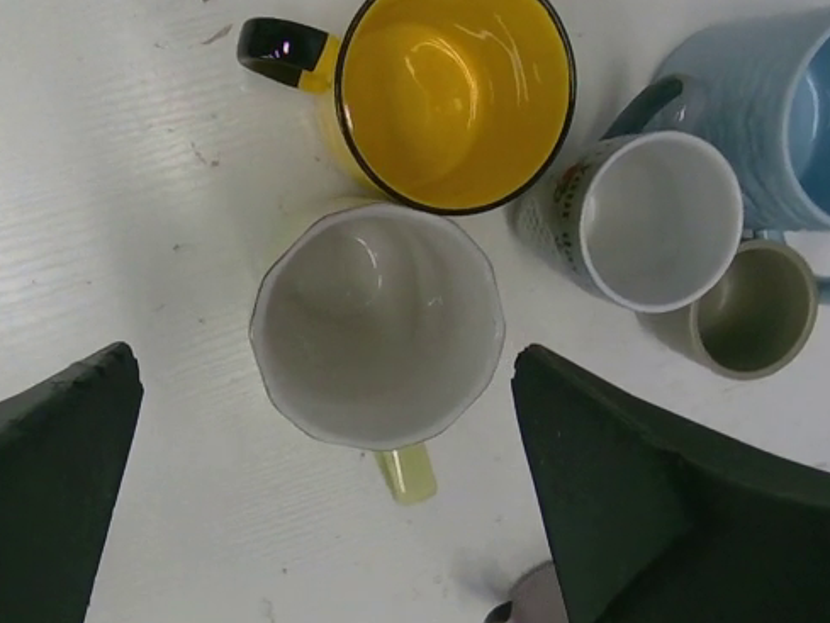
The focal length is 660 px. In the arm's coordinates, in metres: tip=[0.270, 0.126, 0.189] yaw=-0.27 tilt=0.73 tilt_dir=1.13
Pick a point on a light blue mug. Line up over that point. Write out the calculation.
Light blue mug: at (778, 89)
Spot straight below the gripper: (277, 256)
Gap right in the picture ≈ 0.190 m
Gap up in the picture ≈ 0.073 m
Picture right, in the arm's axes = (cos(yaw), sin(yaw)) = (cos(-0.27), sin(-0.27)) = (0.964, -0.267)
Picture up, in the arm's axes = (-sin(yaw), cos(yaw)) = (0.267, 0.964)
Move = gap right × picture right + gap up × picture up = 0.190 × (0.964, -0.267) + 0.073 × (0.267, 0.964) = (0.203, 0.020) m
New position = tip + move = (0.270, 0.126) + (0.203, 0.020) = (0.473, 0.146) m
Distance to move = √(0.203² + 0.020²) = 0.204 m
Lined up already (within 0.02 m)? 0.204 ≥ 0.02, so no
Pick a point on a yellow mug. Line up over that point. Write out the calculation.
Yellow mug: at (445, 84)
Spot straight below the gripper: (277, 256)
Gap right in the picture ≈ 0.079 m
Gap up in the picture ≈ 0.081 m
Picture right, in the arm's axes = (cos(yaw), sin(yaw)) = (cos(-0.27), sin(-0.27)) = (0.964, -0.267)
Picture up, in the arm's axes = (-sin(yaw), cos(yaw)) = (0.267, 0.964)
Move = gap right × picture right + gap up × picture up = 0.079 × (0.964, -0.267) + 0.081 × (0.267, 0.964) = (0.098, 0.057) m
New position = tip + move = (0.270, 0.126) + (0.098, 0.057) = (0.368, 0.183) m
Distance to move = √(0.098² + 0.057²) = 0.113 m
Lined up already (within 0.02 m)? 0.113 ≥ 0.02, so no
